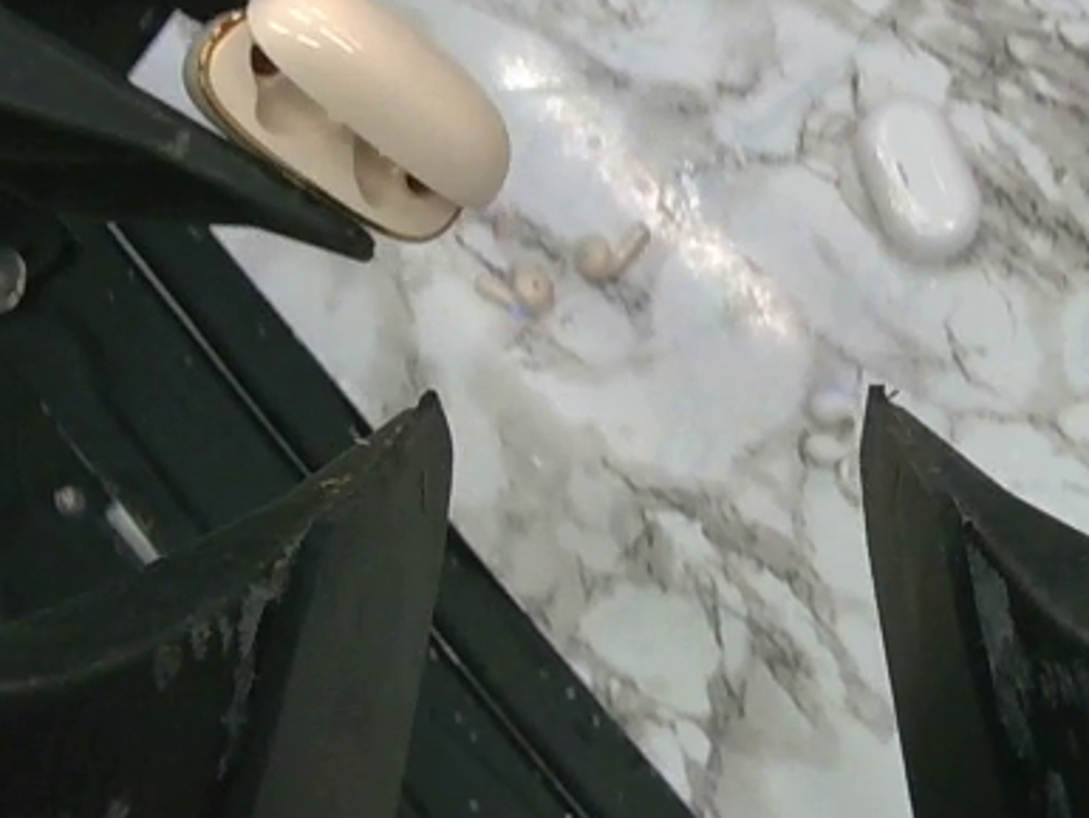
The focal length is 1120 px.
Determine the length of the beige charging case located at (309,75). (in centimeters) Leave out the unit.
5.5
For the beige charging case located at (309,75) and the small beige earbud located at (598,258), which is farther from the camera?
small beige earbud
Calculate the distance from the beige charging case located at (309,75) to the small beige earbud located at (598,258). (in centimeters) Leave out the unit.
27.6
